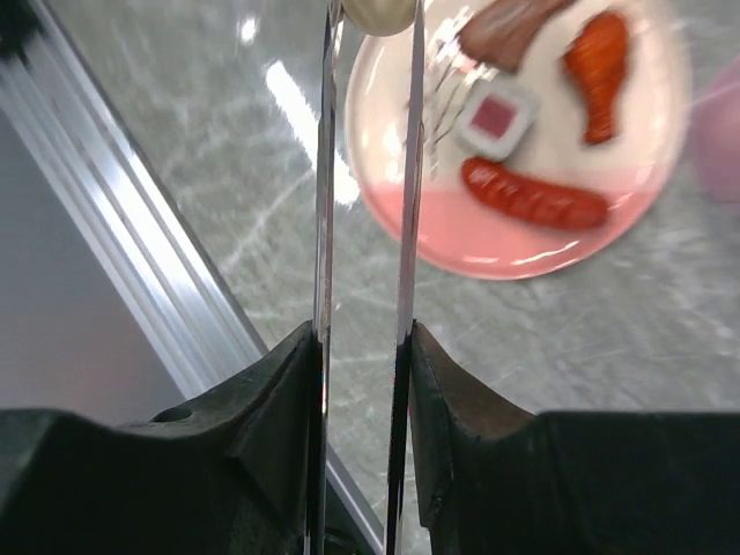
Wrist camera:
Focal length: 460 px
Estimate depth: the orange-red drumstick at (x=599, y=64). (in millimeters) 257 millimeters
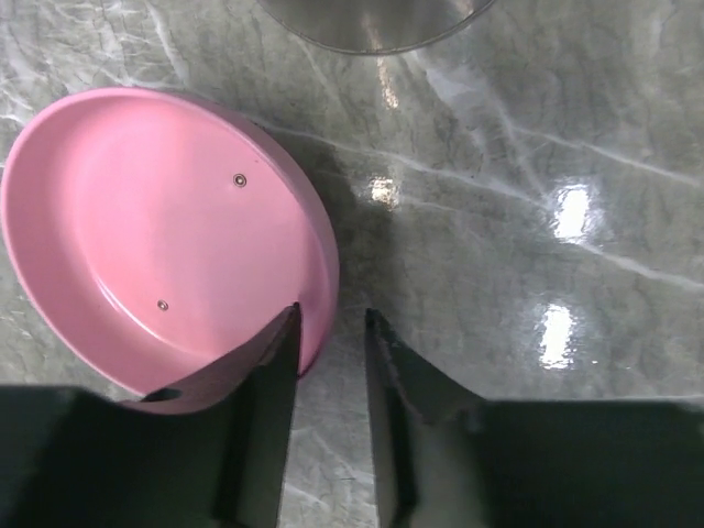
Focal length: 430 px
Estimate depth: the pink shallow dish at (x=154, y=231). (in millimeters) 158 millimeters
